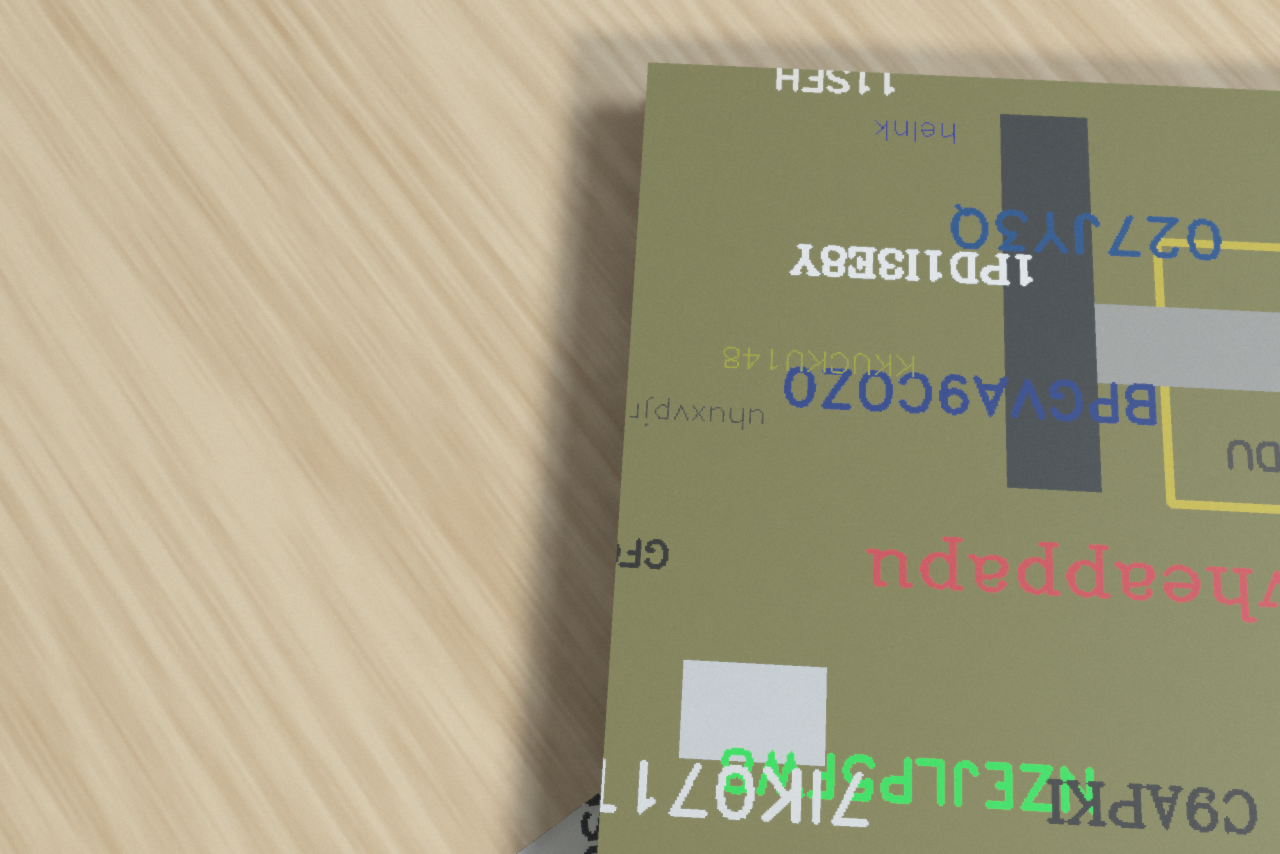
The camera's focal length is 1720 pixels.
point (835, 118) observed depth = 30.0cm
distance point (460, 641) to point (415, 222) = 7.7cm
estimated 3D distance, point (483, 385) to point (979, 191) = 9.1cm
